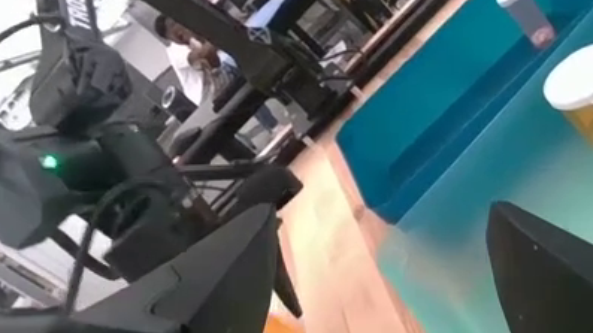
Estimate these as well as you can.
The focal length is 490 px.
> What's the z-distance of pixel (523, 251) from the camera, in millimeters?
85 mm
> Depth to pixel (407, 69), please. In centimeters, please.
48.6 cm
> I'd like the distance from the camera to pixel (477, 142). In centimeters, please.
30.5 cm
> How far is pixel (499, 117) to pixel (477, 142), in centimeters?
2.1 cm
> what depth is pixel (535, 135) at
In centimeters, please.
31.3 cm
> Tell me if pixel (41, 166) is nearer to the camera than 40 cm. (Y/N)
Y
